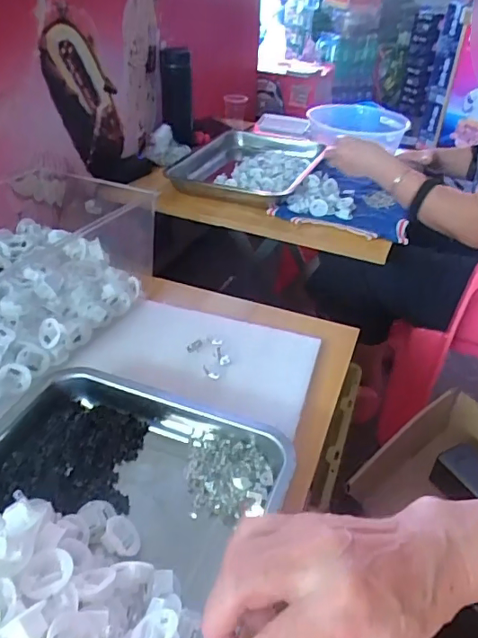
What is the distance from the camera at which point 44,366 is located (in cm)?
57.3

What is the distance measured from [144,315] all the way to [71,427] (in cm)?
22.0

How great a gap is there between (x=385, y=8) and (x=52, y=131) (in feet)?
6.182

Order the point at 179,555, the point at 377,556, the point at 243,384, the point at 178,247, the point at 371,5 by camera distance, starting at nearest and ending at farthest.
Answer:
the point at 377,556 < the point at 179,555 < the point at 243,384 < the point at 178,247 < the point at 371,5

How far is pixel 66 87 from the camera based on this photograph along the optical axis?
90.8 cm

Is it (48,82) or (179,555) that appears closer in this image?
(179,555)

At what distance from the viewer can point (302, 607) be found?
0.775ft

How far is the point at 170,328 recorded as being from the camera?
66.1 cm

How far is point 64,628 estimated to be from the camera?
1.048ft

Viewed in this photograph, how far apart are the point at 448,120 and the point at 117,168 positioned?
1888 millimetres

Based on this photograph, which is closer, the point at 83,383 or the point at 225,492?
the point at 225,492

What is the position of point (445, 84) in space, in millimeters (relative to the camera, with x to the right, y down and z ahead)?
(961, -1094, 2340)

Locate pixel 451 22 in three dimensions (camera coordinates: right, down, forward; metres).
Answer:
(0.942, -1.316, 2.226)

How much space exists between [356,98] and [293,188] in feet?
6.103

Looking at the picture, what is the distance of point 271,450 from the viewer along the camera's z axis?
0.478 m

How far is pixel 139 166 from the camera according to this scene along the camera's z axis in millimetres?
1072

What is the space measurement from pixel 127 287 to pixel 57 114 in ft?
1.409

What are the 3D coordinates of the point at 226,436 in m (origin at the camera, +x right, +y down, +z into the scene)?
(-0.012, 0.117, 0.500)

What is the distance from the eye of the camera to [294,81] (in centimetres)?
145.3

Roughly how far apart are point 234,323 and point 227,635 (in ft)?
1.464

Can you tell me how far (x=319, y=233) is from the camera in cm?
90.5

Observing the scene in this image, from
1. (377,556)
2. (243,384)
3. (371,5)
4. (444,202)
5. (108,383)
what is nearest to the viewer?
(377,556)
